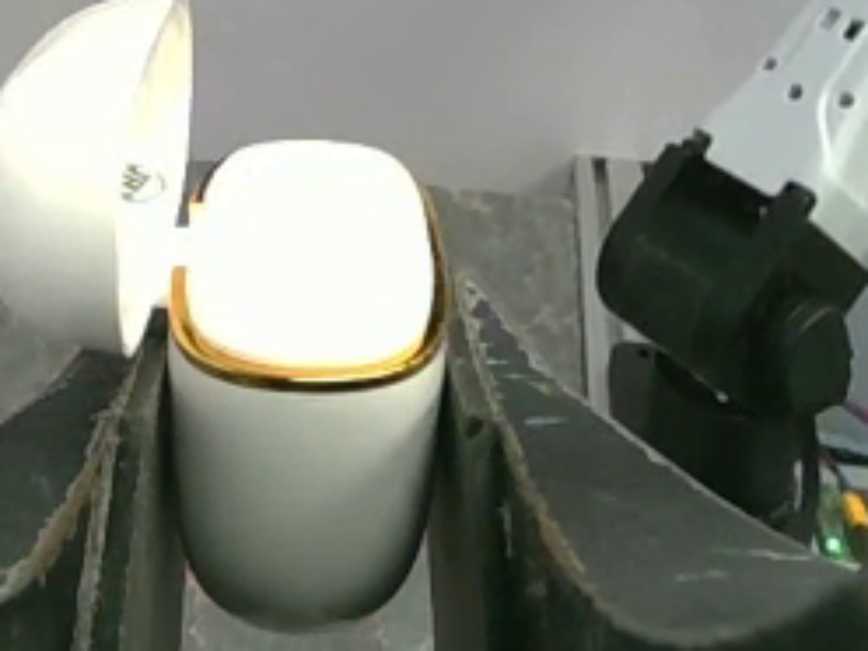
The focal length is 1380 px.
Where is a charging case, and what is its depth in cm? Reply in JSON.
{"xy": [299, 267], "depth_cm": 11.7}
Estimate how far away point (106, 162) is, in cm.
12.2
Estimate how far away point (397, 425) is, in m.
0.107
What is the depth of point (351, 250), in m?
0.119
